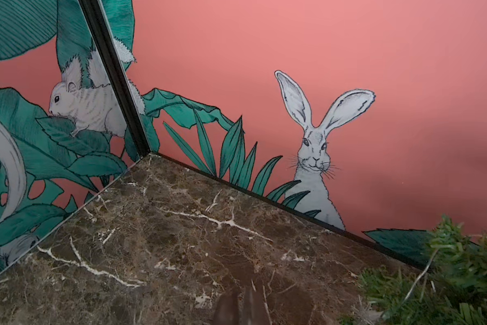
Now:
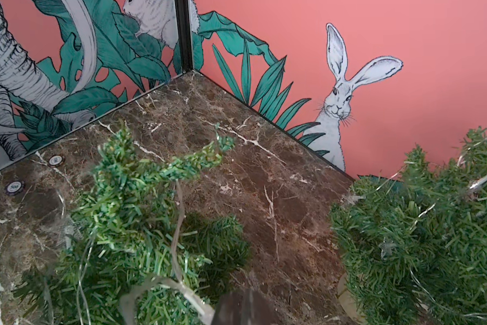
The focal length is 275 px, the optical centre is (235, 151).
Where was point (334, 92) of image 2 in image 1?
[305, 143]
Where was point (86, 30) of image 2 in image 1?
[4, 146]
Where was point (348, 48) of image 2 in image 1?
[306, 91]
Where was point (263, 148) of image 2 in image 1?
[241, 228]
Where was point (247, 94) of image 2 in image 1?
[213, 165]
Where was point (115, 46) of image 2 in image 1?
[48, 153]
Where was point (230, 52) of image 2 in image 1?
[183, 126]
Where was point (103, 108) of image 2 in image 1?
[46, 227]
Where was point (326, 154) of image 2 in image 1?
[318, 214]
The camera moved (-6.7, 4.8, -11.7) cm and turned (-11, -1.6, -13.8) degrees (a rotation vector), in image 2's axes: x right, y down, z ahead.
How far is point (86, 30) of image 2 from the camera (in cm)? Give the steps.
Same point in image 1: (4, 146)
Lens distortion: small, but non-square pixels can throw off triangulation
Estimated depth ≈ 67.7 cm
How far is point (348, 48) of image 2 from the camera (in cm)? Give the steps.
Same point in image 1: (306, 91)
Lens distortion: small, but non-square pixels can throw off triangulation
Estimated depth ≈ 56.6 cm
